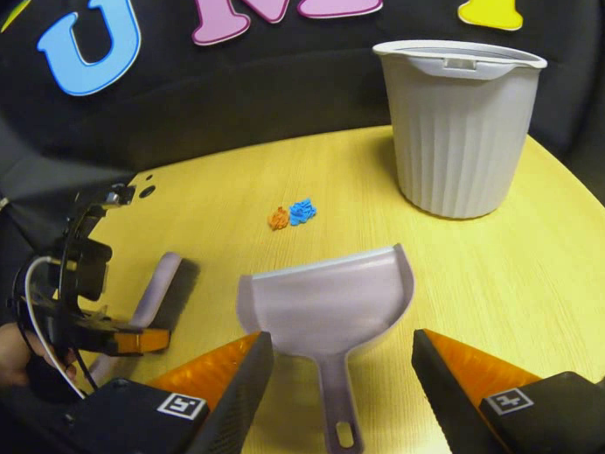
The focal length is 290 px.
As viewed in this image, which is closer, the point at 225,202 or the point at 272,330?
the point at 272,330

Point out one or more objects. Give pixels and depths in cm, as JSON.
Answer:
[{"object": "white ribbed garbage bin", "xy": [458, 126], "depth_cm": 24.3}, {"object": "broom", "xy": [159, 292], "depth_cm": 32.3}, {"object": "matching dustpan", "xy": [327, 305], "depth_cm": 31.1}]

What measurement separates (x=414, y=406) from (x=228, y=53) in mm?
688

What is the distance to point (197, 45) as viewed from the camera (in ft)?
1.394

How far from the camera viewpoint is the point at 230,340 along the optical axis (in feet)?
1.020

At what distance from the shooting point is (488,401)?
2.35 inches

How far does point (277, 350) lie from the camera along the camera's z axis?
0.284 meters

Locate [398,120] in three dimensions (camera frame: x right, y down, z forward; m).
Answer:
(0.115, -0.149, 0.306)

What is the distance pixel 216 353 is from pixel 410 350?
0.688 feet

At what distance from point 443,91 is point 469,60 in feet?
0.175

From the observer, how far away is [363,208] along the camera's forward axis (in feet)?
1.393

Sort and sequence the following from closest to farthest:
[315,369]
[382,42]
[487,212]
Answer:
[315,369] < [487,212] < [382,42]

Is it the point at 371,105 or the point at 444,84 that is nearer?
the point at 444,84

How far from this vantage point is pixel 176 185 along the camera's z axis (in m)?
0.626

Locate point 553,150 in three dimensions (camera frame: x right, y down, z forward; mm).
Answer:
(704, -241, 522)

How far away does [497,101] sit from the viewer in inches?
7.88

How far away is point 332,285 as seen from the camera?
328 mm

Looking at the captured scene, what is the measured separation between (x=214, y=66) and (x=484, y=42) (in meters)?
0.569
